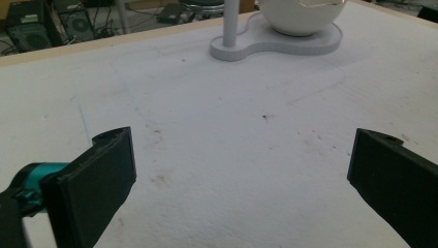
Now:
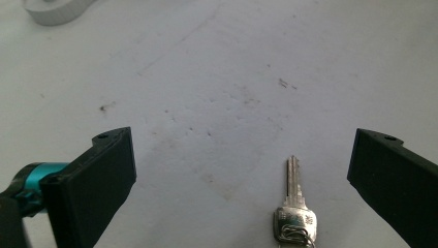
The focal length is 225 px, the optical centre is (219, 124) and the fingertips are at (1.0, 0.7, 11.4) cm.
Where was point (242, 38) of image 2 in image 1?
[366, 101]
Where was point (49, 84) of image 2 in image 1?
[223, 92]
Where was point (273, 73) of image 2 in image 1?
[396, 129]
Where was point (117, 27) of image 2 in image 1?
[270, 72]
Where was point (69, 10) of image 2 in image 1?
[239, 54]
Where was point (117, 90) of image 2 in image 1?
[274, 109]
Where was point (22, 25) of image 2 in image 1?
[202, 55]
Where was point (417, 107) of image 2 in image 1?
out of view
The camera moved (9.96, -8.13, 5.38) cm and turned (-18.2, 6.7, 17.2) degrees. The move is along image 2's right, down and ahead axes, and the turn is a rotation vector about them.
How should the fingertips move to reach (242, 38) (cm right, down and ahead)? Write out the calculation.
Same point in image 1: (366, 101)
Lens distortion: small
With the camera's turn undone = (366, 101) rotated by (18.2, -6.7, -17.2) degrees = (321, -14)
Parallax in x = 321 - 242 = 79 px
Pixels from centre = 321 - 219 = 102 px
Depth = (focal length · move right - pixels from centre · move ahead) / parallax = (225 · 9.96 - 102 · 5.38) / 79 = (2241 - 548.76) / 79 = 1692.24 / 79 = 21.4 cm
Right of the camera = (x - centre x) · depth / focal length = (242 - 219) · 21.4 / 225 = 2.2 cm
Down from the camera = (y - centre y) · depth / focal length = (38 - 124) · 21.4 / 225 = -8.2 cm
From the fingertips = (right, down, depth) - fingertips = (2.2, -8.2, 21.4) - (1.0, 0.7, 11.4) = (1.2, -8.9, 10.0) cm
Is that point where the fingertips would close? no
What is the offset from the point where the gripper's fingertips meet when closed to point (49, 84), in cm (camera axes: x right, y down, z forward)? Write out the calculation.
Same point in image 1: (223, 92)
Lens distortion: small
With the camera's turn undone = (223, 92) rotated by (18.2, -6.7, -17.2) degrees = (174, 18)
Parallax in x = 174 - 49 = 125 px
Pixels from centre = 174 - 219 = -45 px
Depth = (focal length · move right - pixels from centre · move ahead) / parallax = (225 · 9.96 - (-45) · 5.38) / 125 = (2241 - (-242.1)) / 125 = 2483.1 / 125 = 19.9 cm
Right of the camera ≈ -15.3 cm
Down from the camera ≈ -3.6 cm
From the fingertips = (right, down, depth) - fingertips = (-15.3, -3.6, 19.9) - (1.0, 0.7, 11.4) = (-16.3, -4.3, 8.5) cm
Is that point where the fingertips would close? no
